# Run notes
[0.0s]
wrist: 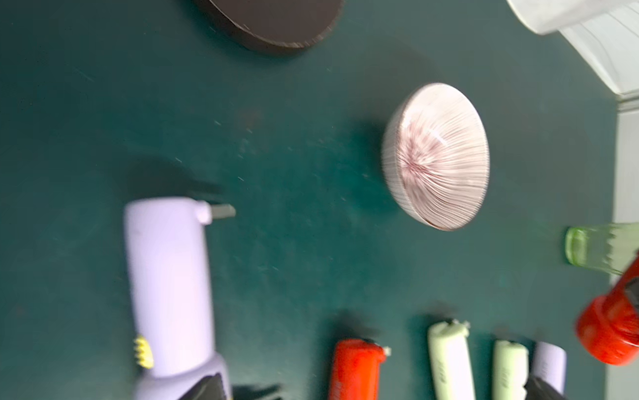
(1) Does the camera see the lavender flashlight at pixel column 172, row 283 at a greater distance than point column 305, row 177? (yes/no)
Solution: No
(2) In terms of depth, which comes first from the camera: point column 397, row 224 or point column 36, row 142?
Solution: Point column 36, row 142
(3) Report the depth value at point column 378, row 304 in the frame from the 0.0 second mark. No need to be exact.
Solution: 29cm
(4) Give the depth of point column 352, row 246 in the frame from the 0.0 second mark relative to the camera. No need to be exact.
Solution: 28cm
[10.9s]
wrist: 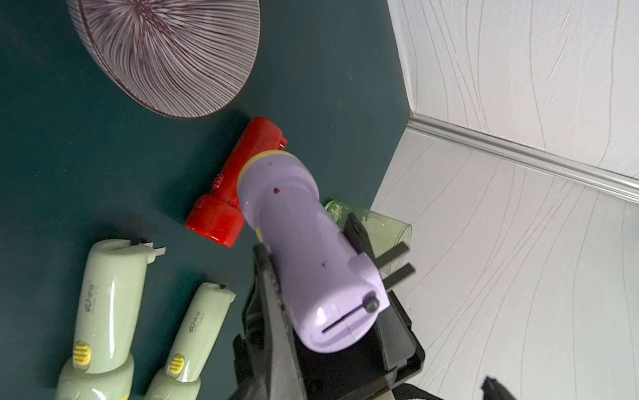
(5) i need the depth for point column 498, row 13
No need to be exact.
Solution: 44cm
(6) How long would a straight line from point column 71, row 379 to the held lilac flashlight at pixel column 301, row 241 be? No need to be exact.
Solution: 23cm
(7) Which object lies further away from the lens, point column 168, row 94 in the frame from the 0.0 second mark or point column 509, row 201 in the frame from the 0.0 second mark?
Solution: Point column 509, row 201 in the frame from the 0.0 second mark
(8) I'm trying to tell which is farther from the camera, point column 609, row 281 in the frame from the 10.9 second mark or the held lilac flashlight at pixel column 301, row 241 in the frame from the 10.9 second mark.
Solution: Point column 609, row 281 in the frame from the 10.9 second mark
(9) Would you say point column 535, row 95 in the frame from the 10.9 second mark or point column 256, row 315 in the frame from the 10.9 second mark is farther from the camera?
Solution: Point column 535, row 95 in the frame from the 10.9 second mark
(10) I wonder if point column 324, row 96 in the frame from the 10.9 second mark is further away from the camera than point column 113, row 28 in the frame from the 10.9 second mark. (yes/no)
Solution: Yes
